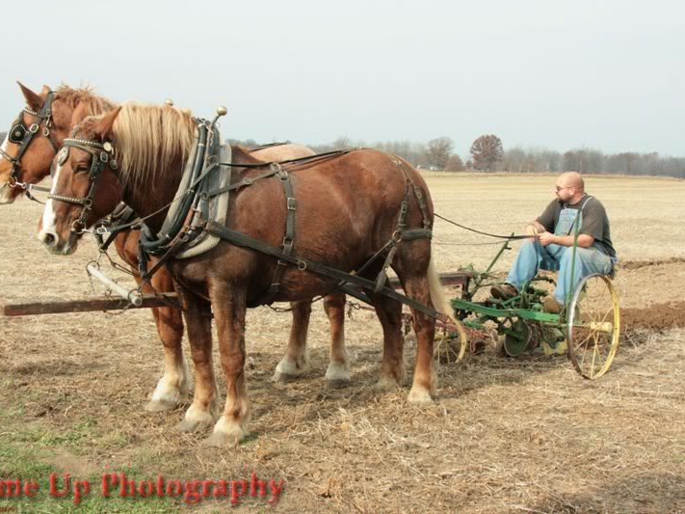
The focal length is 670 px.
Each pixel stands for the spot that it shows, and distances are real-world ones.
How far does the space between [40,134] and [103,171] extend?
4.73 ft

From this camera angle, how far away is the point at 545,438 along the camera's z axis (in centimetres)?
498

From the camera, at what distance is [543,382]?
643cm

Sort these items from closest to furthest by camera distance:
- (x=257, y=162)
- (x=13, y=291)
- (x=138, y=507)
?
1. (x=138, y=507)
2. (x=257, y=162)
3. (x=13, y=291)

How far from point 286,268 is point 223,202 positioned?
0.68 metres

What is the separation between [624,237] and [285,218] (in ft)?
60.9

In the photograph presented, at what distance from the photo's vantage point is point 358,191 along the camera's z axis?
5404 millimetres

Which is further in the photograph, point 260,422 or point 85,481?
point 260,422

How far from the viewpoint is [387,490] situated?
4.11m

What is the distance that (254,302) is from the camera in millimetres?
5012

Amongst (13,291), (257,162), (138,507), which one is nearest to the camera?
(138,507)

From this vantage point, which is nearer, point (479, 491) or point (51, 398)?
point (479, 491)

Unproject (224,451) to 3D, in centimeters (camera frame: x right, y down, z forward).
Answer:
(-82, 136, 469)

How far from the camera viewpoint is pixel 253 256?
4688 millimetres

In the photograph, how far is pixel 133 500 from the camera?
391cm

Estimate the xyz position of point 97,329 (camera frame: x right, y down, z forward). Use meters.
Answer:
(-2.91, 0.86, 7.97)

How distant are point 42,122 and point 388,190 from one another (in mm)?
2865

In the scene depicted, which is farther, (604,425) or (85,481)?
(604,425)

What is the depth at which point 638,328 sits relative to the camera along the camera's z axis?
8.39 meters

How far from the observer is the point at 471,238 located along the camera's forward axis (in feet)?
67.5

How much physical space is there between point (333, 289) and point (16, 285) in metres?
7.03

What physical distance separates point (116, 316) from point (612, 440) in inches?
239

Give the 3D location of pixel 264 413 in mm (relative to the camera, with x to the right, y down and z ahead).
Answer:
(-640, 1281, 5512)
